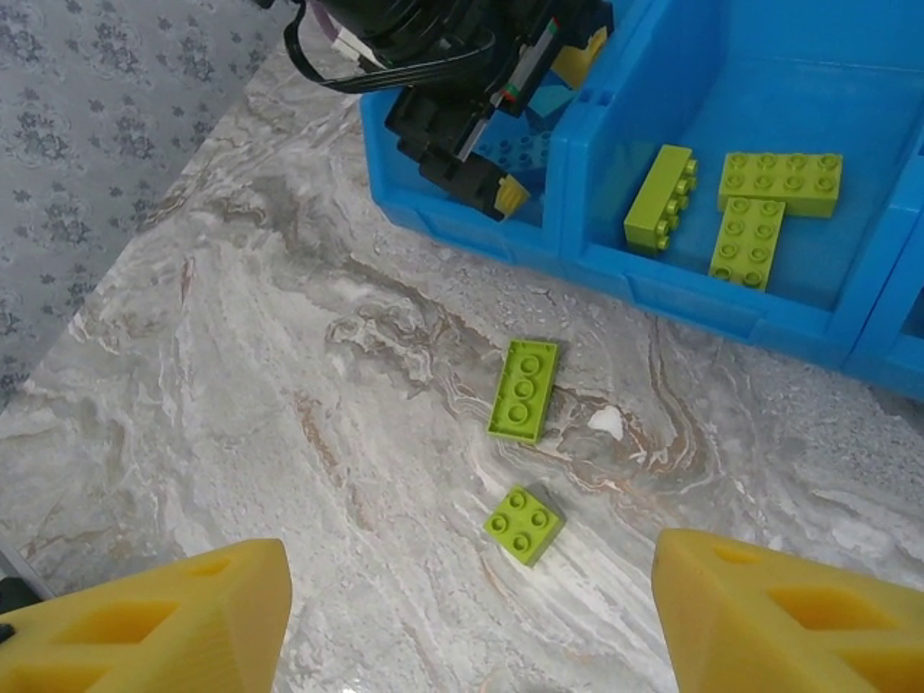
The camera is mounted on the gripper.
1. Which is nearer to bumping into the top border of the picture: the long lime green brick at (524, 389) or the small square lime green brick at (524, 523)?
the long lime green brick
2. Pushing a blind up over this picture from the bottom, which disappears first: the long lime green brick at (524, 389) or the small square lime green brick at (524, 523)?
the small square lime green brick
